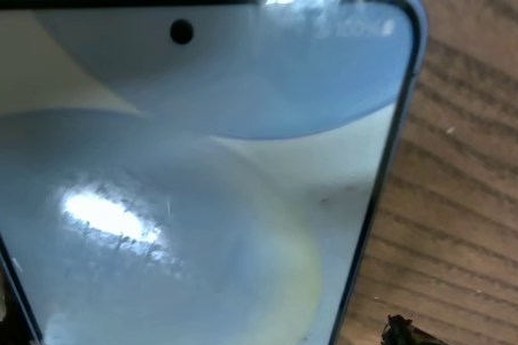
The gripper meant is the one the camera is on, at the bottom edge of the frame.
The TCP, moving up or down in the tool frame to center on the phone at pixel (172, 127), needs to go 5.6 cm up.
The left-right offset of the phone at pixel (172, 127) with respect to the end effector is 0.6 cm to the left.
